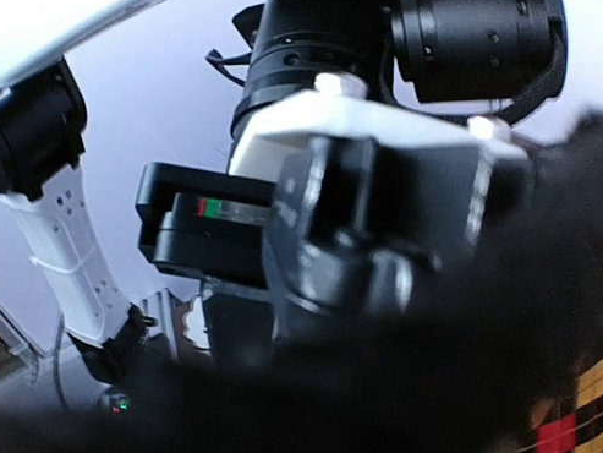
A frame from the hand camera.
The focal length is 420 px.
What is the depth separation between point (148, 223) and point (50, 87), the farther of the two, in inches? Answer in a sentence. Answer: Along the depth axis, point (50, 87) lies beyond point (148, 223) by 6.0 inches.
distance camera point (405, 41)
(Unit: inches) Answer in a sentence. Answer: The distance between the lens and point (405, 41) is 5.3 inches.
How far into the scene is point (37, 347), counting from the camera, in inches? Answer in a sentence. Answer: The distance between the lens and point (37, 347) is 24.8 inches.
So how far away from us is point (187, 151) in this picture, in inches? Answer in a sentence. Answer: Along the camera's viewing axis, point (187, 151) is 24.0 inches out.
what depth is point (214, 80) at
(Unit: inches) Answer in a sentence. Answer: The camera is separated from point (214, 80) by 22.7 inches.
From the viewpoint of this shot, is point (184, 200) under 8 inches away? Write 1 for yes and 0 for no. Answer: 1
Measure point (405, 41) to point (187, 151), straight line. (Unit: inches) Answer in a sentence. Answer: Point (187, 151) lies at a distance from point (405, 41) of about 20.5 inches.
